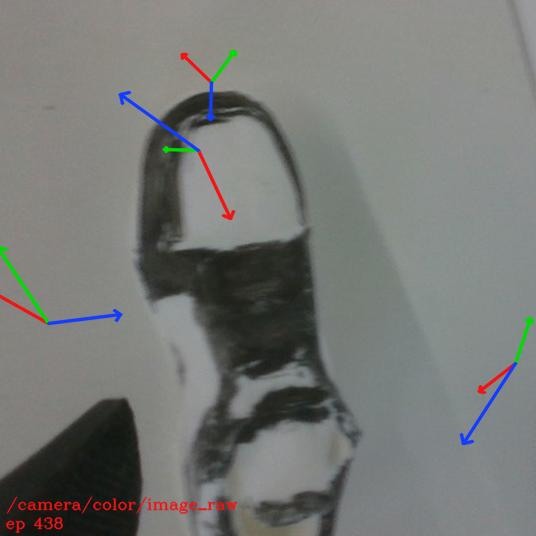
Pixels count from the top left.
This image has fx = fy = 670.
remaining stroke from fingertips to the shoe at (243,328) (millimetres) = 71
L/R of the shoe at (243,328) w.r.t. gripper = left
